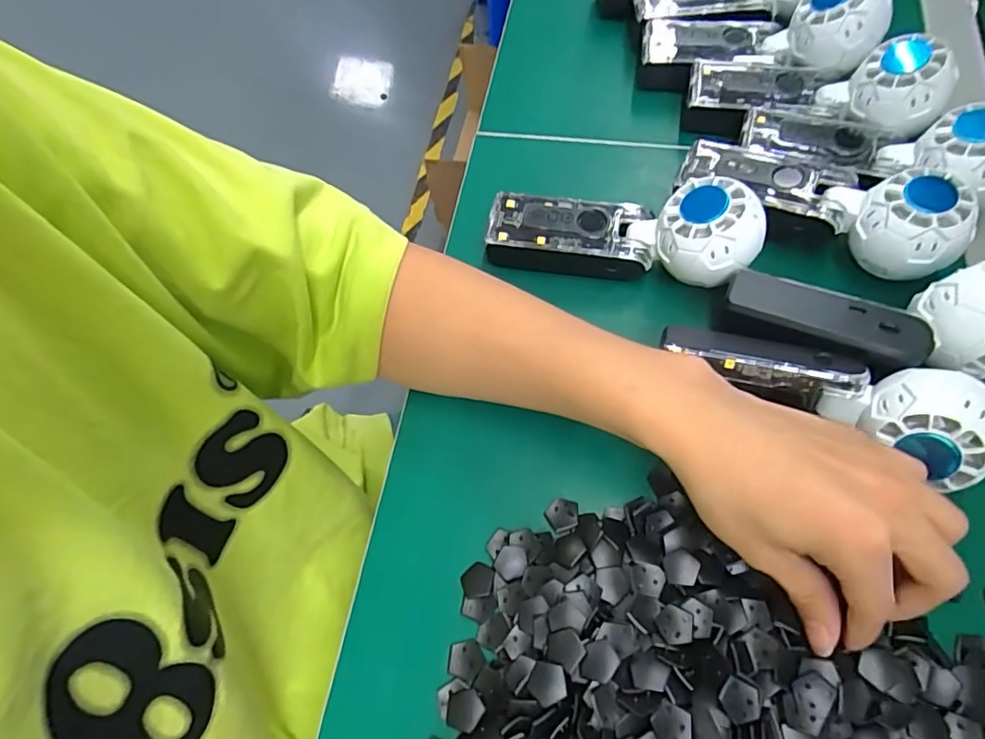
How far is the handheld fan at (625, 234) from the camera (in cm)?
34.5
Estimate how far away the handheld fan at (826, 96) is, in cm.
37.4
